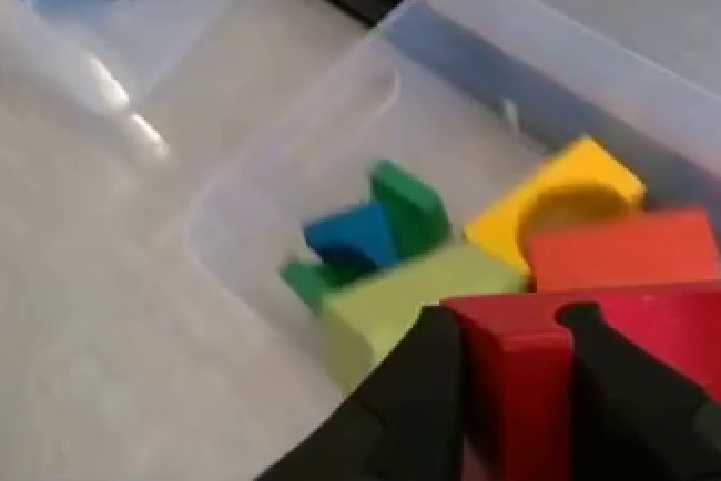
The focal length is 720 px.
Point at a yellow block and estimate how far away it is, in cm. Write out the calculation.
Location: (586, 189)
Endpoints: (499, 258), (620, 164)
Span in pixels = √((620 − 499)² + (258 − 164)²) = 153 px
True span ≈ 5.7 cm
Distance = focal length × true span / span in pixels = 720 × 5.7 / 153 = 26.8 cm
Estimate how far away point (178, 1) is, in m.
0.36
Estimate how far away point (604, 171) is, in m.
0.26
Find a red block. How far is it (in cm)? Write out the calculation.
Location: (640, 249)
Endpoints: (529, 257), (715, 243)
Span in pixels = √((715 − 529)² + (257 − 243)²) = 187 px
True span ≈ 6.1 cm
Distance = focal length × true span / span in pixels = 720 × 6.1 / 187 = 23.5 cm
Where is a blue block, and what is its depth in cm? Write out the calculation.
Location: (349, 238)
Endpoints: (318, 253), (392, 231)
Span in pixels = √((392 − 318)² + (253 − 231)²) = 77 px
True span ≈ 2.9 cm
Distance = focal length × true span / span in pixels = 720 × 2.9 / 77 = 27.1 cm
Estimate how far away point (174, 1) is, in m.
0.36
